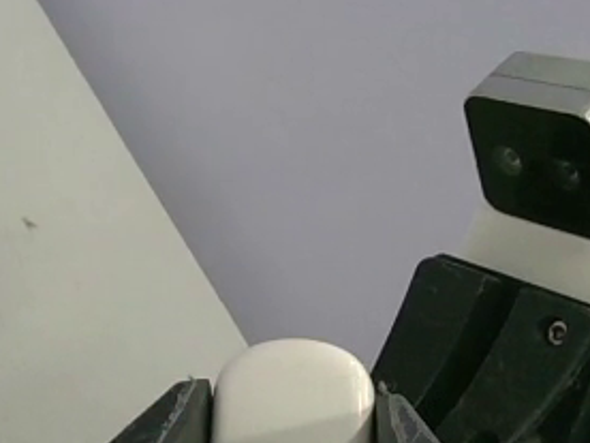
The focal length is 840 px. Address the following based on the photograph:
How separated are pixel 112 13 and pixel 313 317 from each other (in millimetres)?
359

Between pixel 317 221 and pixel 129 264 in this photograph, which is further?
pixel 317 221

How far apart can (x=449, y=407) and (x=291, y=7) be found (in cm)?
62.3

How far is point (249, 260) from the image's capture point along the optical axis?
84.4 cm

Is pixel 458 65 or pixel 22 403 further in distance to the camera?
pixel 458 65

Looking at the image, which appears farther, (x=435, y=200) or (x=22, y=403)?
(x=435, y=200)

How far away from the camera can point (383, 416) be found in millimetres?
124

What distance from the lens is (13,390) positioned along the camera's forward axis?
0.562 metres

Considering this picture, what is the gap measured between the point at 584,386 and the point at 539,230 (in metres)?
0.054

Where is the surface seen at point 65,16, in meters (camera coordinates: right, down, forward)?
(-0.231, -0.205, 0.878)

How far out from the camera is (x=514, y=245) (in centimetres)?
24.3

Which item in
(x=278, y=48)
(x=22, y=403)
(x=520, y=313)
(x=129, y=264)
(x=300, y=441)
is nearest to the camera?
(x=300, y=441)

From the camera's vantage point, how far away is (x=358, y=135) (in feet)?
2.570

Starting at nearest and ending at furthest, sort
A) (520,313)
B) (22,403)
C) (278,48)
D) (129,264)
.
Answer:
(520,313)
(22,403)
(129,264)
(278,48)

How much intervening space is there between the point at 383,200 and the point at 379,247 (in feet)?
0.146

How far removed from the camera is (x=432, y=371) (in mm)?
210

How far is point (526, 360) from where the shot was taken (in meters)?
0.199

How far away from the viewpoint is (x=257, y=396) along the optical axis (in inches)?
5.27

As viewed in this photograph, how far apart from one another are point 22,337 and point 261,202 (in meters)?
0.302

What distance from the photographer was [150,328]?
2.330 ft

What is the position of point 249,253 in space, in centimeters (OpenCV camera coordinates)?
(-4.5, 3.3, 84.3)

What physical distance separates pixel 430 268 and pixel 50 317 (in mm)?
459

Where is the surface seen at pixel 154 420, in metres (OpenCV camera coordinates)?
(-0.020, 0.029, 0.121)
